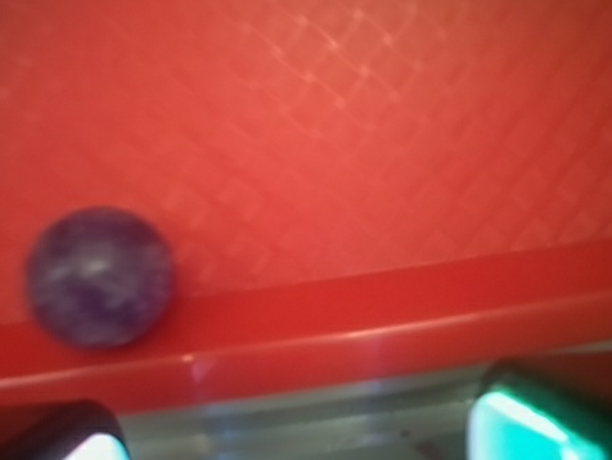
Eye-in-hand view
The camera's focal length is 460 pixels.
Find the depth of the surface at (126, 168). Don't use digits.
ten centimetres

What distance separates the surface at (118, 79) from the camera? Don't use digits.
ten centimetres

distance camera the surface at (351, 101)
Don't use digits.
eleven centimetres

